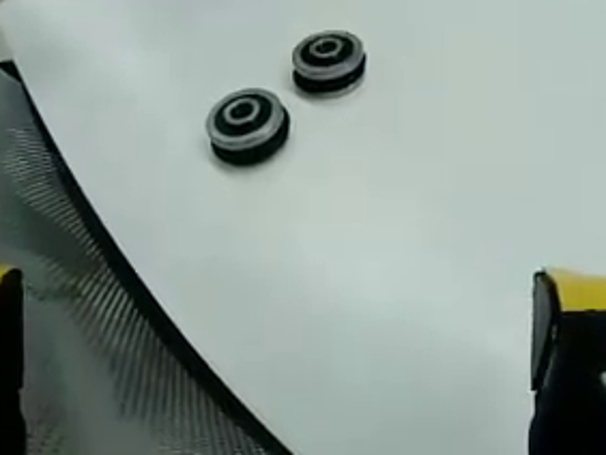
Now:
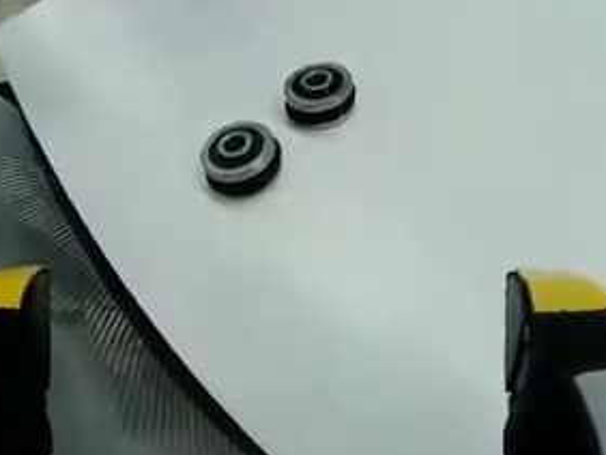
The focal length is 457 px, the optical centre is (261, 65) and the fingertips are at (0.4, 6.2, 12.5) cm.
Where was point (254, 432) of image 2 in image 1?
[262, 415]
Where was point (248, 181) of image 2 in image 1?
[255, 148]
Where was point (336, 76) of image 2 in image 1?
[346, 44]
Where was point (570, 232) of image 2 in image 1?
[580, 217]
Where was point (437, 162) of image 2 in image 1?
[448, 134]
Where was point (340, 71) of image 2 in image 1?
[350, 39]
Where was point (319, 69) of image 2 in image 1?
[328, 37]
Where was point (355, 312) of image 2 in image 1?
[365, 288]
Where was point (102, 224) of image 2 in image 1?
[104, 197]
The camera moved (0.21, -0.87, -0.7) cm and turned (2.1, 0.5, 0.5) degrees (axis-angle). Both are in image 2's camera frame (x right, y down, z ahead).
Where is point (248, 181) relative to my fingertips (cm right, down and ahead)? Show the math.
Match in image 1: (255, 148)
Lens distortion: too large to triangulate
Depth ≈ 23.2 cm
Right of the camera = (x - centre x) · depth / focal length = (248 - 261) · 23.2 / 457 = -0.7 cm
Down from the camera = (y - centre y) · depth / focal length = (181 - 65) · 23.2 / 457 = 5.9 cm
Offset = (right, down, depth) - fingertips = (-0.7, 5.9, 23.2) - (0.4, 6.2, 12.5) = (-1.1, -0.3, 10.7) cm
Between the fingers? no
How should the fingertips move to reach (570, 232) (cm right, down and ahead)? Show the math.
Match in image 1: (580, 217)
Lens distortion: too large to triangulate
Depth ≈ 16.2 cm
Right of the camera ≈ 14.0 cm
Down from the camera ≈ 7.6 cm
Offset = (right, down, depth) - fingertips = (14.0, 7.6, 16.2) - (0.4, 6.2, 12.5) = (13.6, 1.4, 3.7) cm
Between the fingers? no
